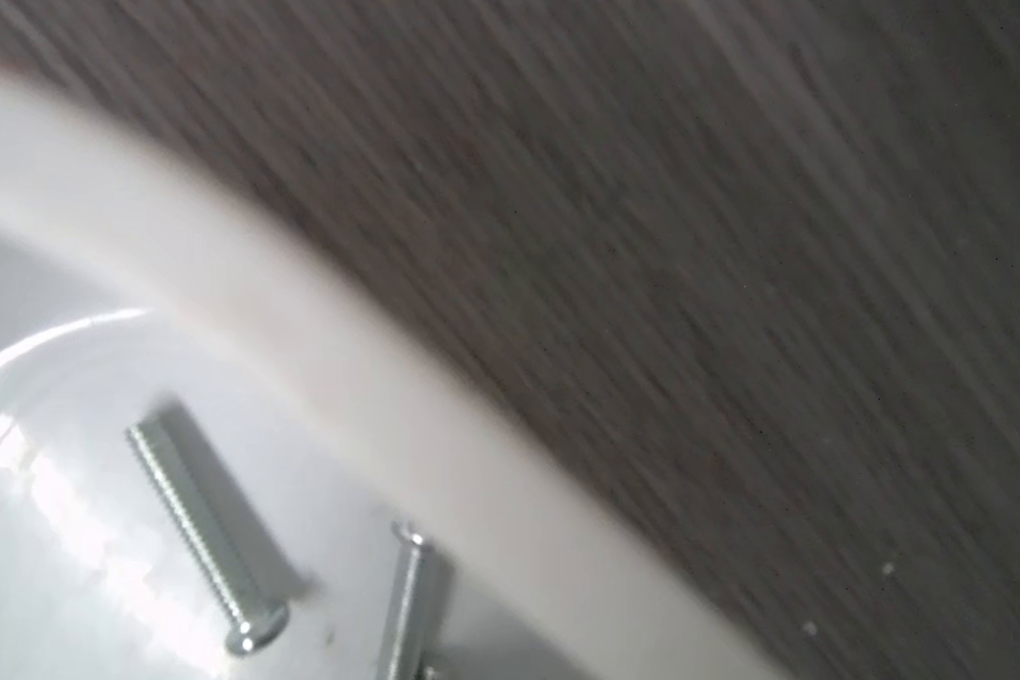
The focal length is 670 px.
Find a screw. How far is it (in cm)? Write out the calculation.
Position in the image: (256, 617)
Opposite edges: (155, 412), (265, 644)
Apparent size = sqrt((265 - 155)**2 + (644 - 412)**2) = 257 px
True size ~ 3.3 cm
Distance = focal length * true size / apparent size = 670 * 3.3 / 257 = 8.6 cm
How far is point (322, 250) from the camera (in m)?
0.089
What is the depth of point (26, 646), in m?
0.093
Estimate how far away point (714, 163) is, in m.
0.089
